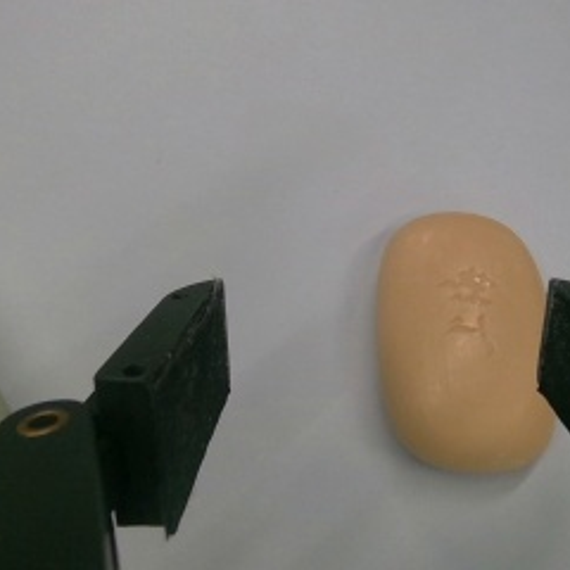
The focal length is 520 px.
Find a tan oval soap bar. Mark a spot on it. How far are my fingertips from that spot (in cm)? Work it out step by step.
Where the fingertips would meet: pixel (374, 319), depth ≈ 11.4 cm
Tan oval soap bar: pixel (461, 286), depth ≈ 16.9 cm
Ahead = object depth − fingertip depth = 16.9 − 11.4 = 5.5 cm
Right of the fingertips ≈ 3.3 cm
Down from the fingertips ≈ -0.7 cm
Straight-line distance = √(ahead² + right² + down²) = √(5.5² + 3.3² + (-0.7)²) = 6.5 cm
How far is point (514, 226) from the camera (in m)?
0.210
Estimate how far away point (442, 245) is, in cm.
17.8
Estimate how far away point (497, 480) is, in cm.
16.1
